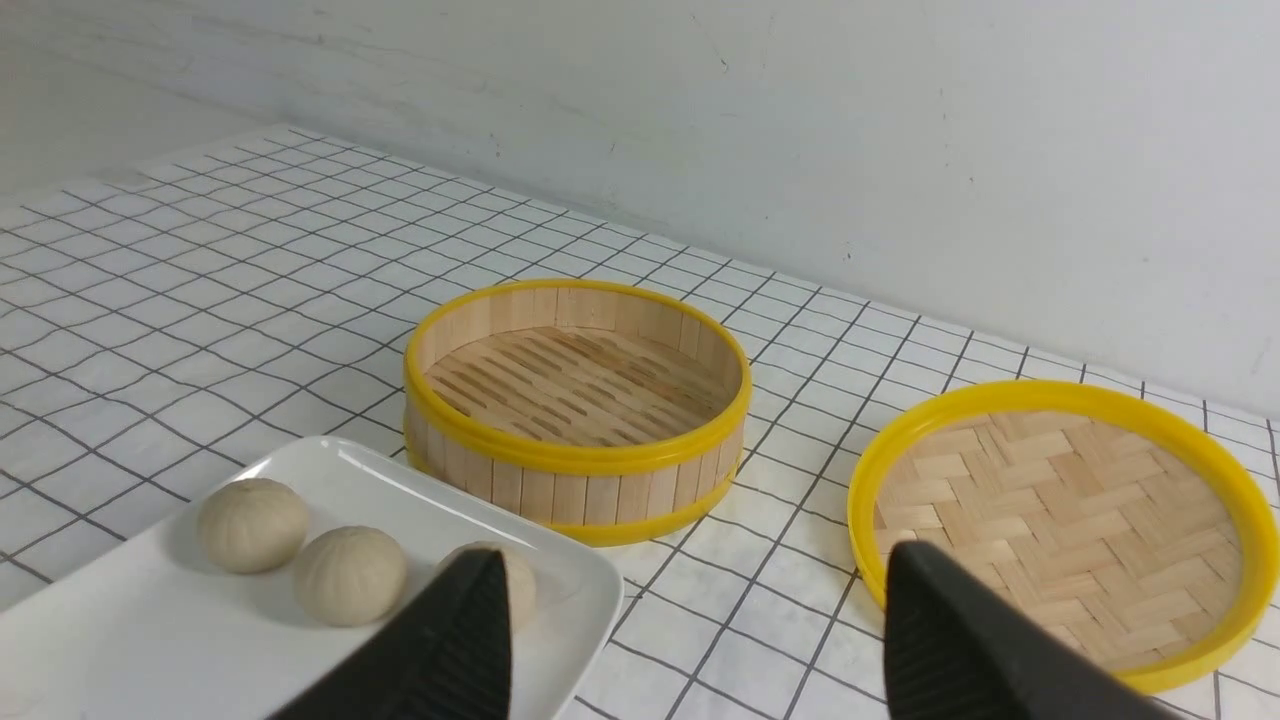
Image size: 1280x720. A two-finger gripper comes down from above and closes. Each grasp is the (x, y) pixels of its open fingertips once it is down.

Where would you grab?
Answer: [[282, 566], [433, 605]]

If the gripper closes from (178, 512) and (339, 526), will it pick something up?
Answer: Yes

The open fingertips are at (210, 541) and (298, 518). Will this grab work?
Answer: No

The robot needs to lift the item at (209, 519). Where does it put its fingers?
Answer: [[175, 549], [329, 510]]

